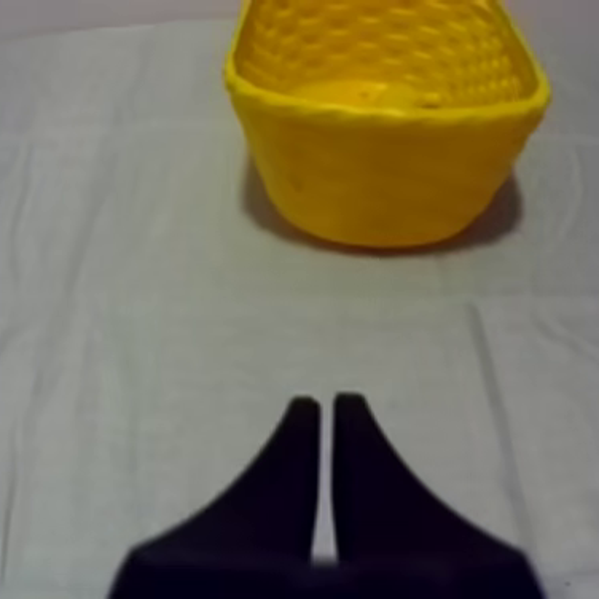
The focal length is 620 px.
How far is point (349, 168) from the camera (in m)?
0.302
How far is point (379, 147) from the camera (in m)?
0.289
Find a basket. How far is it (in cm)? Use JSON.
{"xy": [384, 136], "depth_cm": 28.2}
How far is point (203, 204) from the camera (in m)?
0.379
